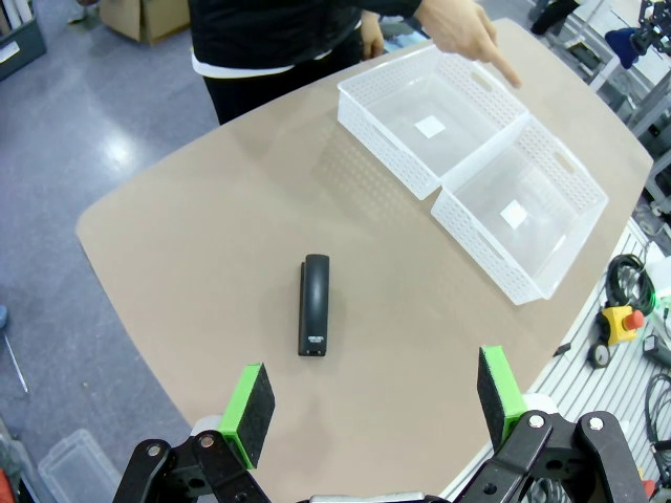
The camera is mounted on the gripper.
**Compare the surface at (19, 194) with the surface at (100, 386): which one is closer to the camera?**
The surface at (100, 386) is in front.

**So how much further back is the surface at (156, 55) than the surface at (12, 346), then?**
2.3 ft.

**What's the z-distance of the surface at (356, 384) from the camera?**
Around 1.5 ft.

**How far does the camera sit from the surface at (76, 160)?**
Close to 4.8 ft.

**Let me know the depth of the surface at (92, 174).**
Approximately 4.8 ft.

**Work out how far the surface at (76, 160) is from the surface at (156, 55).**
Approximately 2.6 ft.

